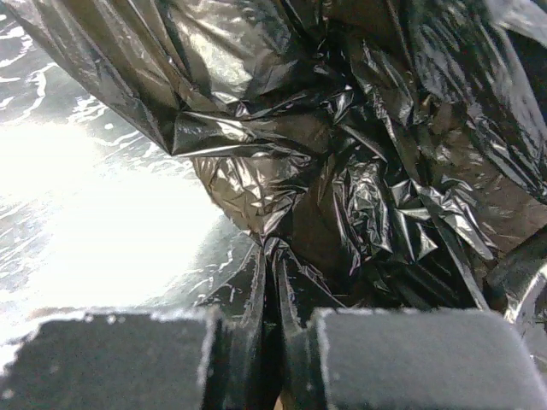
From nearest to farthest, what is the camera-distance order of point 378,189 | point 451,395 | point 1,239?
point 451,395, point 378,189, point 1,239

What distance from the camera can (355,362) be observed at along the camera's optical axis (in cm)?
3.9

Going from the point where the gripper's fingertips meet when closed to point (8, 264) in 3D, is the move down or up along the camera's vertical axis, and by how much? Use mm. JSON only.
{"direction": "down", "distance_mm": 46}

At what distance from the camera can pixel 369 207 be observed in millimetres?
202

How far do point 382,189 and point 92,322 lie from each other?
0.627ft

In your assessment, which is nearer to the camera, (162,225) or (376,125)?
(376,125)

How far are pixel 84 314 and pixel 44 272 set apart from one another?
1.463 ft

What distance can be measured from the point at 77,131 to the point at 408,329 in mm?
440

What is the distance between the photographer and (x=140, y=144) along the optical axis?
398mm

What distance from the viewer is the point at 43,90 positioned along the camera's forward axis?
0.374 metres

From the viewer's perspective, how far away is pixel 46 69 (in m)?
0.373

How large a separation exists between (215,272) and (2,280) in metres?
0.246

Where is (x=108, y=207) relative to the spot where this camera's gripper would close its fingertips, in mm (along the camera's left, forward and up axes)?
(199, 249, 21)

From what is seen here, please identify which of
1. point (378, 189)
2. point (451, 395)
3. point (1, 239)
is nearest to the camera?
point (451, 395)

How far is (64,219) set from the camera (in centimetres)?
39.1

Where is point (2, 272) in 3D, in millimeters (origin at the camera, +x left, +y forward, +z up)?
(320, 386, -75)

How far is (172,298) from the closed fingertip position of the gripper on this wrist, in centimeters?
31.7

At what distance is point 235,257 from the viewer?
0.431 meters

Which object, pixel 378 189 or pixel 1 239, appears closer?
pixel 378 189

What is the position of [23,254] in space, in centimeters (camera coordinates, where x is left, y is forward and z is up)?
(29.7, 38.8, -5.3)

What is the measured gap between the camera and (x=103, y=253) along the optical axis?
402mm

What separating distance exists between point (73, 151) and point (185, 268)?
0.624ft

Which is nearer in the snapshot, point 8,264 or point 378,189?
point 378,189

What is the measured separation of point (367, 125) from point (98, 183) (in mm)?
327

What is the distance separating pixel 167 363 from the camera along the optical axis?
0.036m

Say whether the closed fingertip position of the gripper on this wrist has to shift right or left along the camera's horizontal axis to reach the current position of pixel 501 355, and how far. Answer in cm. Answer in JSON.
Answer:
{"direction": "right", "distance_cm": 2.3}

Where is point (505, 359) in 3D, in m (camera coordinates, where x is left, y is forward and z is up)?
(-0.022, 0.031, -0.014)
